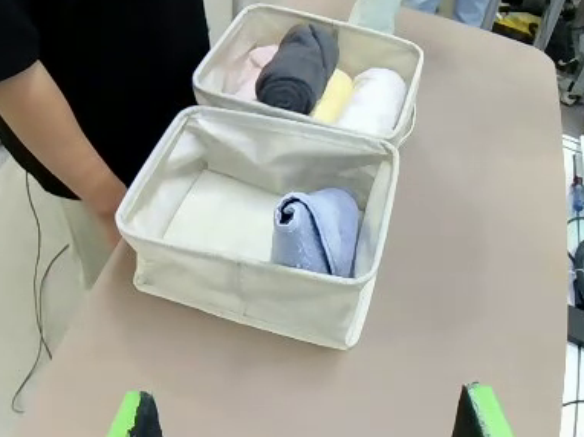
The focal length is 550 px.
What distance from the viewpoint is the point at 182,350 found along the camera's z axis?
23.94 inches

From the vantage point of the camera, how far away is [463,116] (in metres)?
0.910

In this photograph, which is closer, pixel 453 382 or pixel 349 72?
pixel 453 382

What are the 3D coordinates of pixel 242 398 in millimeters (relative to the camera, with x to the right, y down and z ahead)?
(-54, 195, 581)

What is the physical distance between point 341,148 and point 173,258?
244 mm

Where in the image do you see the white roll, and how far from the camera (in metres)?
(373, 98), 0.761 metres

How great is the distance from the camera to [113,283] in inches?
25.70

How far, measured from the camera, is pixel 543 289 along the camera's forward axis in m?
0.702

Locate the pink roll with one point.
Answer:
(251, 66)

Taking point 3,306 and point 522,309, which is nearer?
point 522,309

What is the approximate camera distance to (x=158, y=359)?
1.964 ft

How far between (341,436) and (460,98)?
2.084 ft

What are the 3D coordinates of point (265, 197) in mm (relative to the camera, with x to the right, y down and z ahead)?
(-36, -28, 749)

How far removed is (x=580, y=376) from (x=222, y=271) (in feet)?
1.987

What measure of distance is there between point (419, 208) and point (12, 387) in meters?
1.270

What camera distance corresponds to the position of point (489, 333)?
2.147ft

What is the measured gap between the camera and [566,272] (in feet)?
2.377

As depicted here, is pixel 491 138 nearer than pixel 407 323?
No

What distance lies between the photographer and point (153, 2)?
2.147ft
